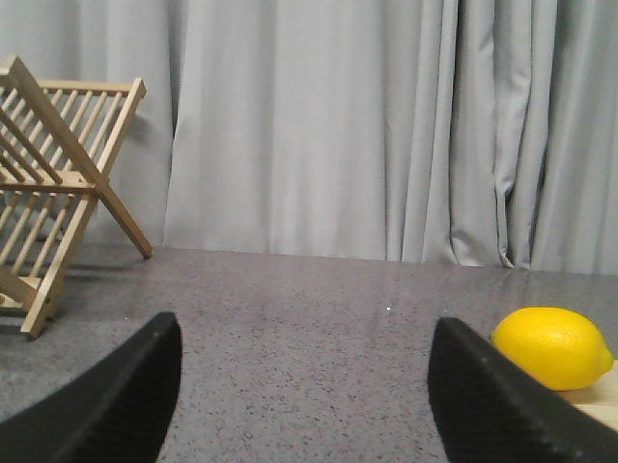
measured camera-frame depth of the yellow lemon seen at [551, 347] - 38 cm
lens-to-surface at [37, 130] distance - 65 cm
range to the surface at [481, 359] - 9 cm
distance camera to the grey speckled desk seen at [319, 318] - 57 cm
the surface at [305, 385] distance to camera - 43 cm
